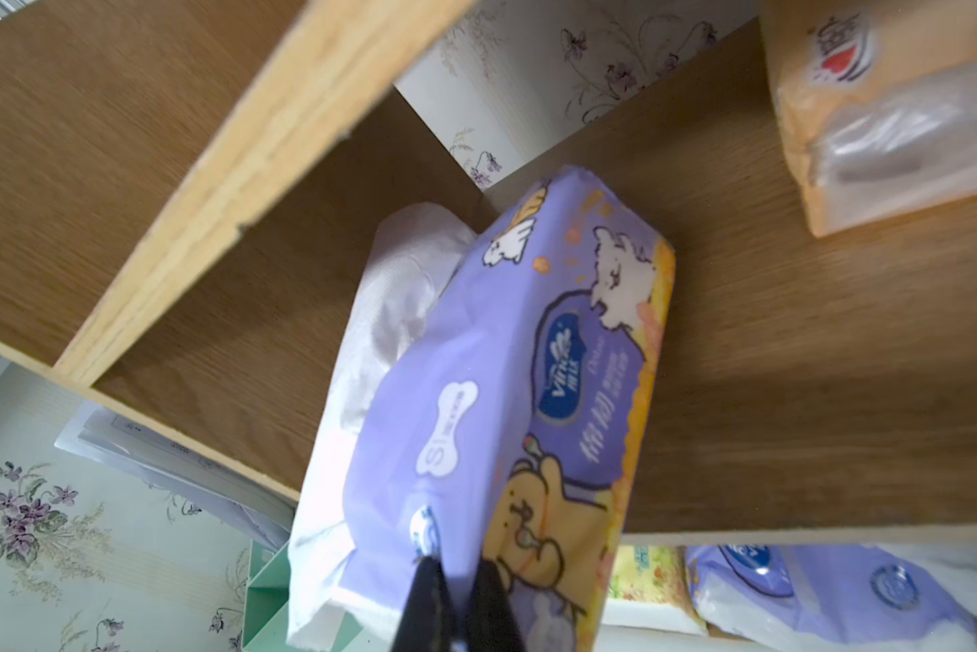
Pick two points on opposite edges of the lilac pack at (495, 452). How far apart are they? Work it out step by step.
Real size ≈ 10.8 cm
Endpoints: (458, 615), (560, 173)
Size in the image = √((560 - 458)² + (615 - 173)²) = 454 px
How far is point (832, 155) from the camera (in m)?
0.130
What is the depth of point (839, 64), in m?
0.128
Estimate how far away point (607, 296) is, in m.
0.119
